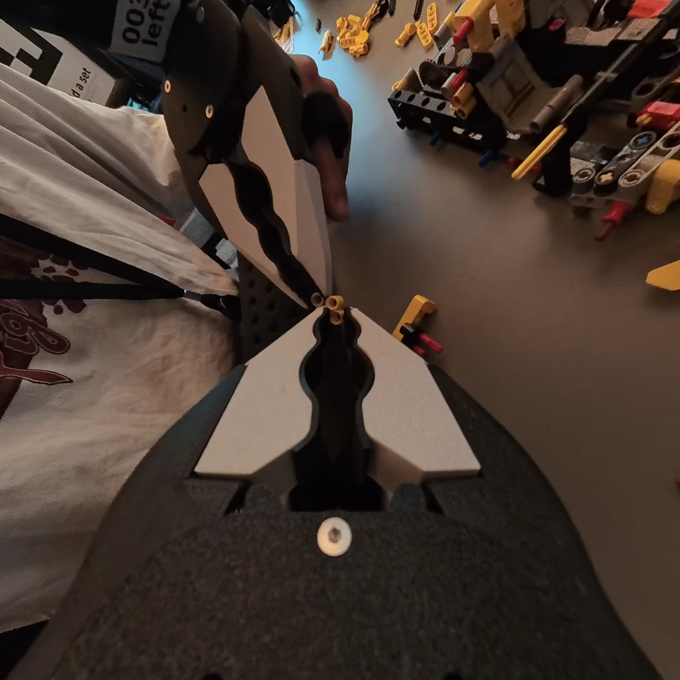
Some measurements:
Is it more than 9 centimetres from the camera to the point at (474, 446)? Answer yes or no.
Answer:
no
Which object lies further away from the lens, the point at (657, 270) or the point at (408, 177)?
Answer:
the point at (408, 177)
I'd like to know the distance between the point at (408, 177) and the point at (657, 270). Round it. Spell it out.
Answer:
sixteen centimetres
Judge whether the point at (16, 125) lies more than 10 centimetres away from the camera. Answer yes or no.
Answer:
yes
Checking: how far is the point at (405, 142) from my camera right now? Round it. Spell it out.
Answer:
twenty-three centimetres
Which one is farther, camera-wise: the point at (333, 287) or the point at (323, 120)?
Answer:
the point at (333, 287)
